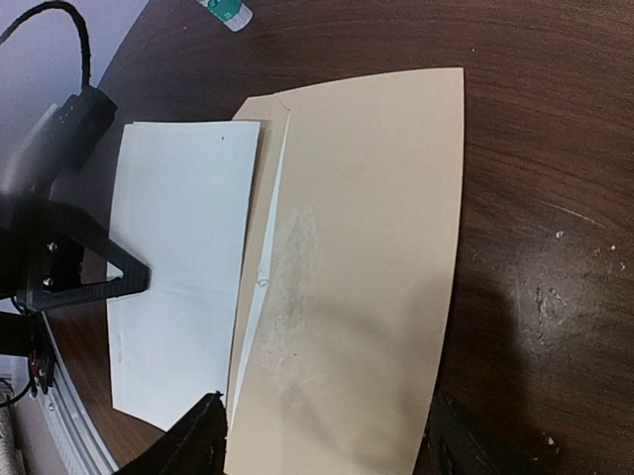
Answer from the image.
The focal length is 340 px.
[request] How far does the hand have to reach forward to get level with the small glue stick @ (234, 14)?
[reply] Approximately 21.5 cm
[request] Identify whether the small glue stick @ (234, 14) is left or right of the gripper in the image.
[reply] Left
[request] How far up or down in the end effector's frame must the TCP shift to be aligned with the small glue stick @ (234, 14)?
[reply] Up by 16.1 cm
